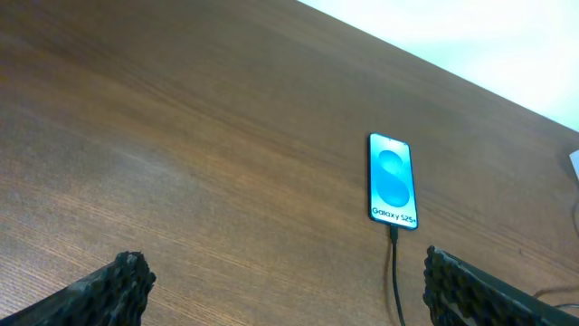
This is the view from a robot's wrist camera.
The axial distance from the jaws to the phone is 29.9 cm.
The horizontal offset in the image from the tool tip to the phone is 15.2 cm to the right.
